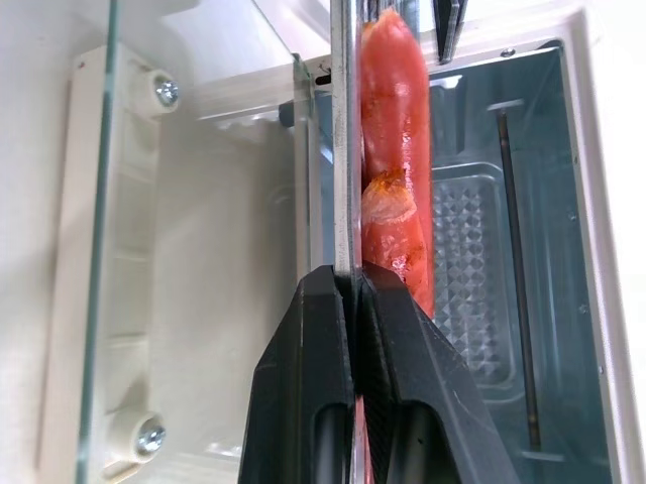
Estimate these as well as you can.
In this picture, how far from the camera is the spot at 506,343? 323 millimetres
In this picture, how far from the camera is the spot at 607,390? 187 millimetres
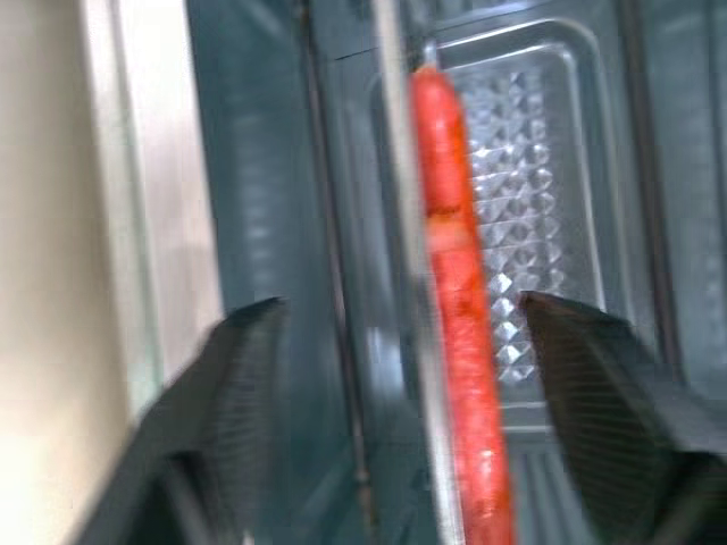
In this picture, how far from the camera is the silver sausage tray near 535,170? 379 millimetres
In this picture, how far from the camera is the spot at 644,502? 62 millimetres
